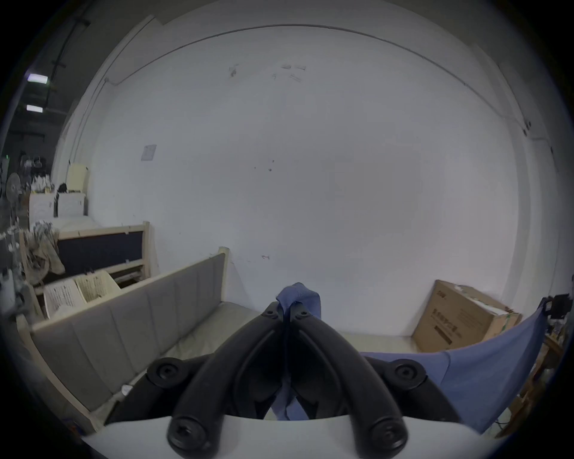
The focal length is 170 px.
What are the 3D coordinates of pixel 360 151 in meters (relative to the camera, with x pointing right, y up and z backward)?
(0.460, 0.496, -0.927)

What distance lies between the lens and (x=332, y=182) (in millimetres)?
972

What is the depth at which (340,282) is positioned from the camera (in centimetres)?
100.8

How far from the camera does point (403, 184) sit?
2.937 ft

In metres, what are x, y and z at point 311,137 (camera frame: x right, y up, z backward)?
(0.156, 0.588, -0.969)

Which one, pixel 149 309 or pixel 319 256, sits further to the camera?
pixel 319 256

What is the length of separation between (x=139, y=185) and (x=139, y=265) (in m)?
0.777

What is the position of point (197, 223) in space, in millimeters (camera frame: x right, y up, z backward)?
(-657, 51, -1133)

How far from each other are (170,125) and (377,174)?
1.763m

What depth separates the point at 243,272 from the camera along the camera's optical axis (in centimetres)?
110.1

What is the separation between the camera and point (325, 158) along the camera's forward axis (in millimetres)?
967

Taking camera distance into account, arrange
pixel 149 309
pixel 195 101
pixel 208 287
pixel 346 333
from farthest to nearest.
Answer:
pixel 195 101 → pixel 346 333 → pixel 208 287 → pixel 149 309

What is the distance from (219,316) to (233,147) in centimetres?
112.1

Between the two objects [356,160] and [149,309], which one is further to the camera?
[356,160]

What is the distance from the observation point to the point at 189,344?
60.5cm

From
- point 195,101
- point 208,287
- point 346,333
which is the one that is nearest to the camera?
point 208,287

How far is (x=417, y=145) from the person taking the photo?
2.788ft

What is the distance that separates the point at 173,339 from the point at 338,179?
1.228m

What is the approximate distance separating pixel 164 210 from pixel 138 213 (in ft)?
1.364

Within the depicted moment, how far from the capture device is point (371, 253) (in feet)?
3.170

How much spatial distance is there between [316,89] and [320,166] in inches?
24.43

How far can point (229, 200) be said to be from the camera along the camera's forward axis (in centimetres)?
108.2
